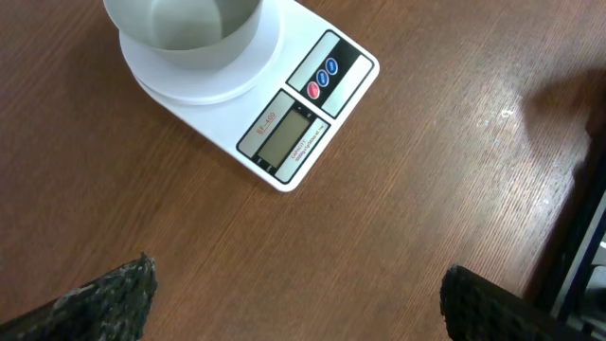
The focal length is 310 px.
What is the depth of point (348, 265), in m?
0.27
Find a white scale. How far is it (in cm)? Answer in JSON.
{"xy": [268, 105], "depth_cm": 27.3}
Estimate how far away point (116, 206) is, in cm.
27.8
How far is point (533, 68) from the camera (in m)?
0.30
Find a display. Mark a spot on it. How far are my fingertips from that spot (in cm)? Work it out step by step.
Where the fingertips would meet: at (300, 279), depth ≈ 9.5 cm
Display: at (276, 148), depth ≈ 26.9 cm
Ahead = object depth − fingertip depth = 26.9 − 9.5 = 17.4 cm
Right of the fingertips ≈ -2.2 cm
Down from the fingertips ≈ -5.4 cm
Distance = √(ahead² + right² + down²) = √(17.4² + (-2.2)² + (-5.4)²) = 18.4 cm
